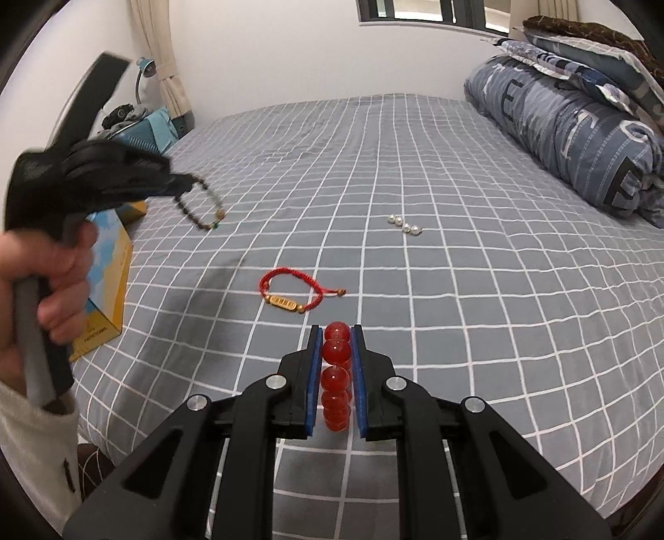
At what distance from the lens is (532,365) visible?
0.552ft

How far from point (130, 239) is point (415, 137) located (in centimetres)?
78.4

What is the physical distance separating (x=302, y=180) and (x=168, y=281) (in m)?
0.31

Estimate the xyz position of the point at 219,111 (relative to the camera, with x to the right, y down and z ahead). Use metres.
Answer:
(-0.638, -0.847, 1.063)

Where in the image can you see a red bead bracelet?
(336,370)

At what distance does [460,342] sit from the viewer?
0.660 ft

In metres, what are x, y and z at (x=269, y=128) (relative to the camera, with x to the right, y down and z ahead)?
(-0.270, -0.548, 0.854)

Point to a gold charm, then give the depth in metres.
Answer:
[283, 303], 0.245 metres

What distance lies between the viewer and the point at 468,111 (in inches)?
30.74

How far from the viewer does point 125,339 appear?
232 millimetres

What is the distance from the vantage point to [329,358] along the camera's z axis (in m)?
0.11

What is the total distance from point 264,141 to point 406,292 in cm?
78.6

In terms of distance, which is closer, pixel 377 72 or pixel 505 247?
pixel 505 247

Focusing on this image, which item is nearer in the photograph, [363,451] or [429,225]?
[363,451]

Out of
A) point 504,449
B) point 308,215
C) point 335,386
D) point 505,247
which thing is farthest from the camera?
point 308,215

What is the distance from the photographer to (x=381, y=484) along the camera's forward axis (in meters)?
0.12

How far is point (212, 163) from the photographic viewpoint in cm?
70.3

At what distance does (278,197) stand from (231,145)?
1.894 ft

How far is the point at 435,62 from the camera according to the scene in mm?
778
